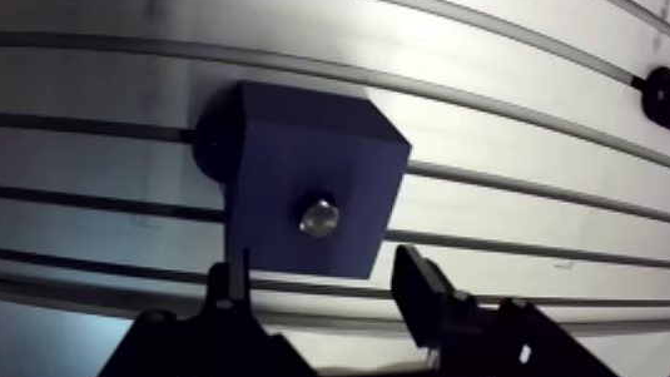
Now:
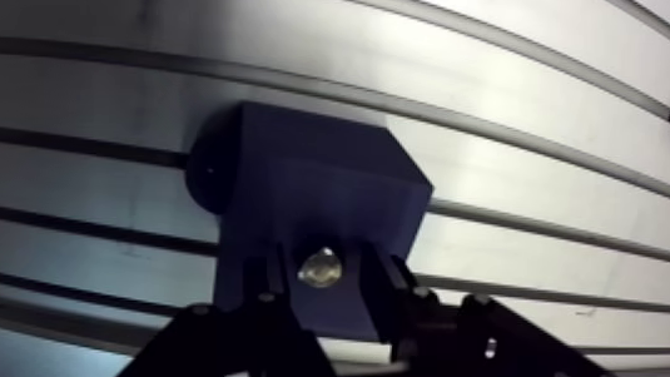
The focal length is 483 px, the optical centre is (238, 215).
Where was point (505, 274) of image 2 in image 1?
[485, 230]
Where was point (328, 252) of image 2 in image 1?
[324, 204]
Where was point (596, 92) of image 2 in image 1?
[560, 61]
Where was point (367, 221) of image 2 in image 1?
[357, 179]
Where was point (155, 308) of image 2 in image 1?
[170, 275]
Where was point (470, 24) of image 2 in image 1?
[441, 5]
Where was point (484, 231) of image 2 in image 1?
[462, 189]
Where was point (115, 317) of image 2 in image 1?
[130, 285]
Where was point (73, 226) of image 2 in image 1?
[89, 202]
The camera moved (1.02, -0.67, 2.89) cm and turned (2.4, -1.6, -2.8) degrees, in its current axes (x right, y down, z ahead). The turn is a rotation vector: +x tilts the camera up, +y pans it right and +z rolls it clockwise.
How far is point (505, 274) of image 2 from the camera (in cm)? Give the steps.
In image 1: (485, 230)
Lens distortion: too large to triangulate
Depth by eye ≈ 27.5 cm
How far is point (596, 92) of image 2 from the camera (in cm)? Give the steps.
In image 1: (560, 61)
Lens distortion: too large to triangulate
Depth by eye ≈ 21.5 cm
